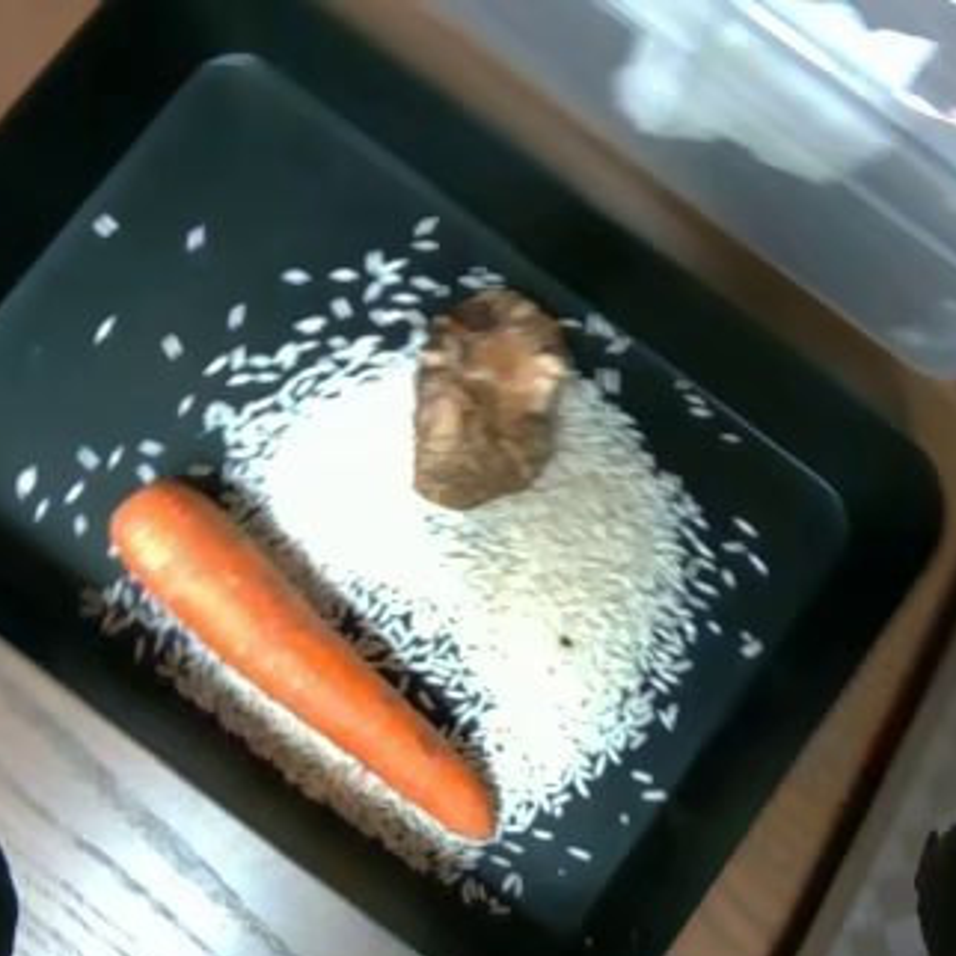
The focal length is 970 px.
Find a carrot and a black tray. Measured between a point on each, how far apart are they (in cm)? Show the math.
Carrot: at (197, 562), depth ≈ 25.3 cm
Black tray: at (301, 135), depth ≈ 29.7 cm
Gap in the image plane ≈ 13.2 cm
Depth gap = 29.7 - 25.3 = 4.4 cm
Distance = √(gap in the image plane² + depth gap²) = √(13.2² + 4.4²) = 13.9 cm
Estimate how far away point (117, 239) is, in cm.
29.0
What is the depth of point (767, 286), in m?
0.303
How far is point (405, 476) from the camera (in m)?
0.288
